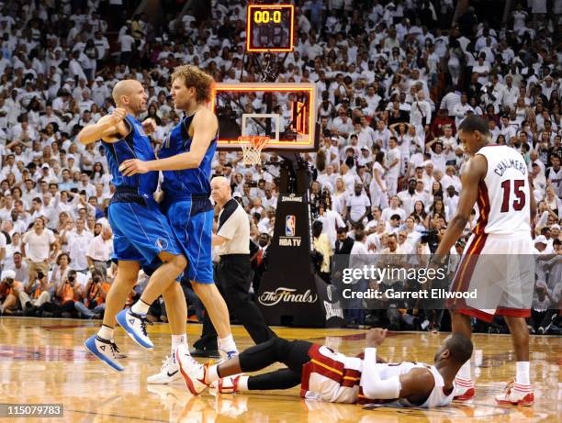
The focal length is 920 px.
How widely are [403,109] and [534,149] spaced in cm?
295

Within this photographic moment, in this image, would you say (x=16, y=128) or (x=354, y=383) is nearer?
(x=354, y=383)

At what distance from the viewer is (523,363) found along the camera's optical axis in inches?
264

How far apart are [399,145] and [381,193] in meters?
1.47

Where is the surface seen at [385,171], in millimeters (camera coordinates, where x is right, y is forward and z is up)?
(1970, 17453, 764)

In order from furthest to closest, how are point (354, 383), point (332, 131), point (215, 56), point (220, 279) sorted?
point (215, 56), point (332, 131), point (220, 279), point (354, 383)

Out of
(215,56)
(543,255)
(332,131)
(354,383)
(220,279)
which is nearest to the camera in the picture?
(354,383)

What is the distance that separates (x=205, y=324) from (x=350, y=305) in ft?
13.7

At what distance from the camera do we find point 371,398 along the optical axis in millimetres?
6262

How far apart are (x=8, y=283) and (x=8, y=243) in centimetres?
189

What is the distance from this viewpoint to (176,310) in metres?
7.38

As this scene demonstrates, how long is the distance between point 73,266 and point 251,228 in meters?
3.37

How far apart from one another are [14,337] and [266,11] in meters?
5.93

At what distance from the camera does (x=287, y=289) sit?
13.2m

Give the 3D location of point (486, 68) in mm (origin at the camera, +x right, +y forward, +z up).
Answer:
(4607, 20734, 3216)

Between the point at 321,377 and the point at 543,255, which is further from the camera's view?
the point at 543,255

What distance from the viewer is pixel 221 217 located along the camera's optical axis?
9141mm

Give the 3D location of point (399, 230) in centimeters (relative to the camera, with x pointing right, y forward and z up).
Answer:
(190, 1485, -31)

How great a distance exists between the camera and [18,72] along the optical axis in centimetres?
2248

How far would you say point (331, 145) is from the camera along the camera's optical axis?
59.9ft

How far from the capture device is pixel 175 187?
24.2 ft

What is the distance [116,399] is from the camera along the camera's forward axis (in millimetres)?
6402

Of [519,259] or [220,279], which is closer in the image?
[519,259]
